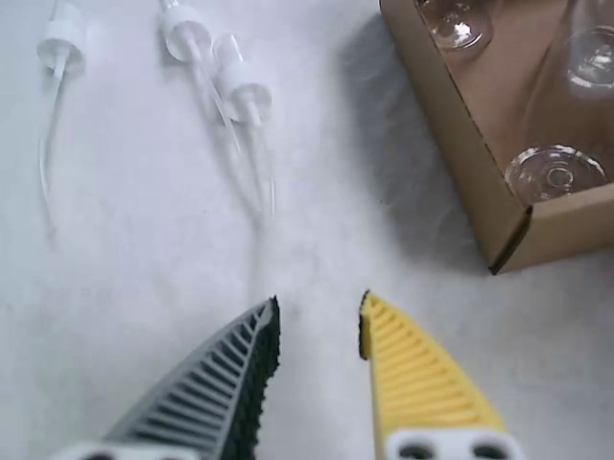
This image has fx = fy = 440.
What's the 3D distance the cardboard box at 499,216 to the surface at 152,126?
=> Approx. 6.4 inches
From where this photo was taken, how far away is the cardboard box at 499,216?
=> Approx. 5.6 inches
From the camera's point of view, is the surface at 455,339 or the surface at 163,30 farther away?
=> The surface at 163,30
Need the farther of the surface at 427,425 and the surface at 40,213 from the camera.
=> The surface at 40,213
